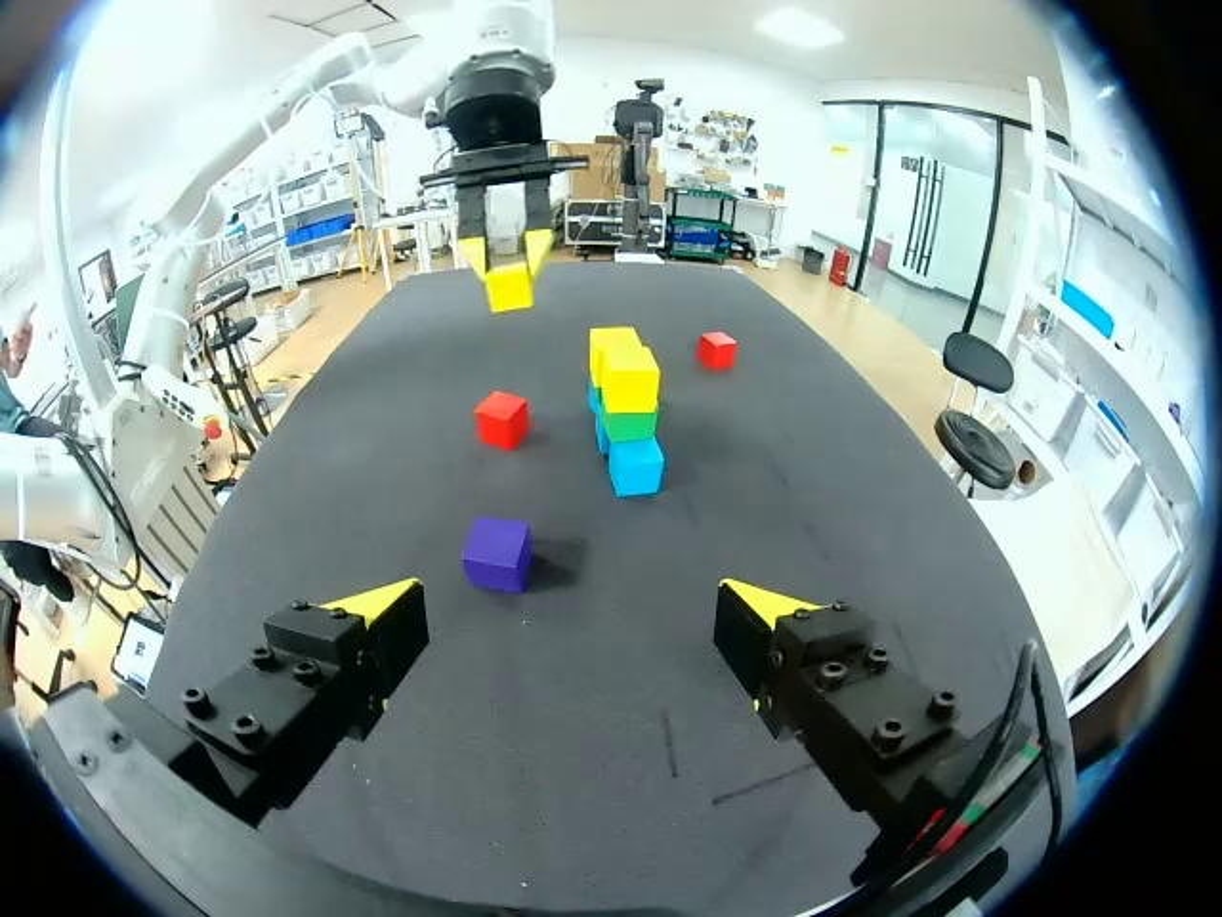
will need to grip the red cube at (501, 419), how wide is it
In mm, please. Digits only. -> 40
Who's closer to the camera, the purple cube at (499, 551) or the red cube at (501, 419)? -> purple cube
